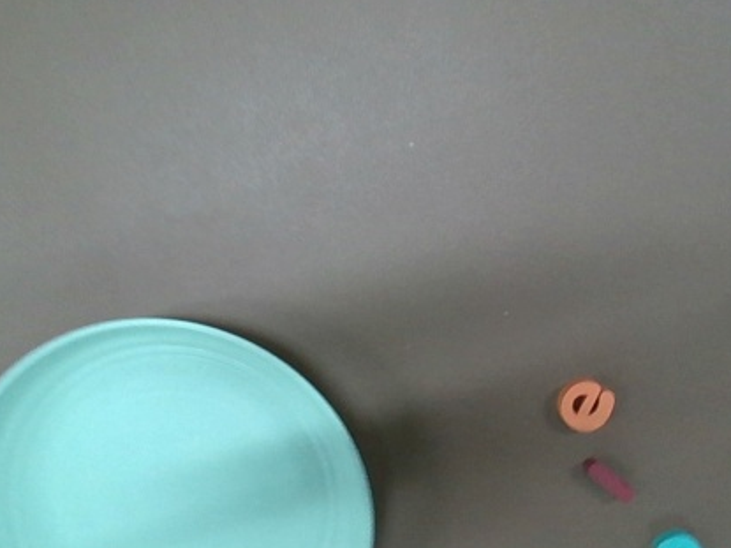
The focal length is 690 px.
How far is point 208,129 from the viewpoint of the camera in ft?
1.059

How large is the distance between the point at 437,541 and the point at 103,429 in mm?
176

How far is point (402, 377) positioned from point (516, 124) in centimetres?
13.2

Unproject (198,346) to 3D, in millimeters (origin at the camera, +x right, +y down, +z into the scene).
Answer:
(-77, 34, 315)

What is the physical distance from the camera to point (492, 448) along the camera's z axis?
33.7 centimetres

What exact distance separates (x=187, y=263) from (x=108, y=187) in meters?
0.051

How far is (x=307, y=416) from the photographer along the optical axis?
1.037ft

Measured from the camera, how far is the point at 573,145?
12.84 inches

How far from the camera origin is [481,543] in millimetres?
341

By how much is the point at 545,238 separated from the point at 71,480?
0.848ft

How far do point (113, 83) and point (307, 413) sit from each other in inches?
6.96

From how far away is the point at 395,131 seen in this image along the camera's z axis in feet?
1.064

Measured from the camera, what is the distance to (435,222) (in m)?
0.328

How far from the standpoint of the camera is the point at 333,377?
1.091 ft

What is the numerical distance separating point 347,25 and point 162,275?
0.145m

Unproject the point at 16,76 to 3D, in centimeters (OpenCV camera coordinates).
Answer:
(-16.1, -9.1, 32.0)

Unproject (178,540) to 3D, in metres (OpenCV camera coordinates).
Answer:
(-0.093, 0.132, 0.330)

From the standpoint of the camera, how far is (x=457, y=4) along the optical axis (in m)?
0.320
